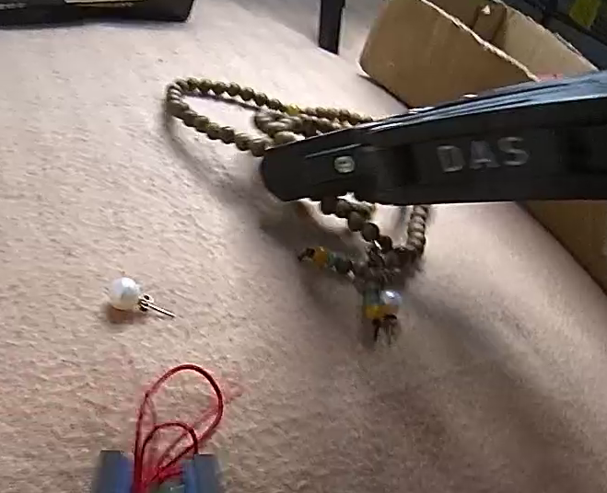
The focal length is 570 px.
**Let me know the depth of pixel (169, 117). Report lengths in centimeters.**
23.0

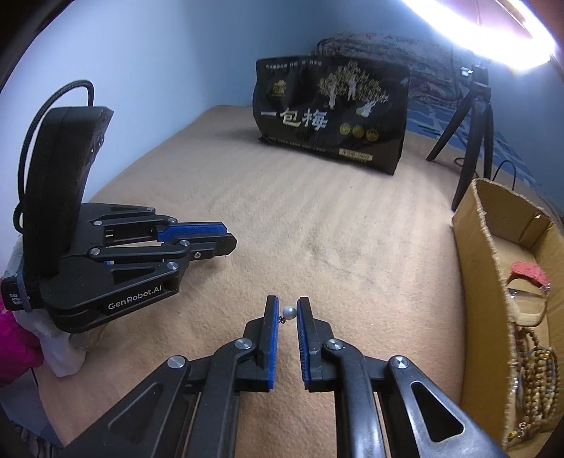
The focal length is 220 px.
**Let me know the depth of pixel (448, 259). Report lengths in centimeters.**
16.8

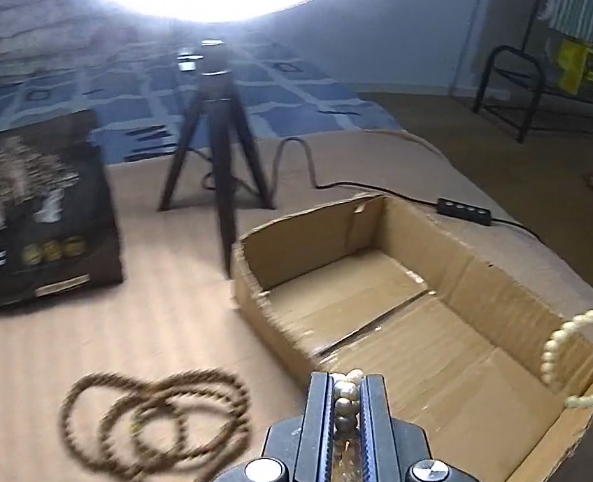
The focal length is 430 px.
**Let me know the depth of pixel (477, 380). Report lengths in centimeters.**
30.2

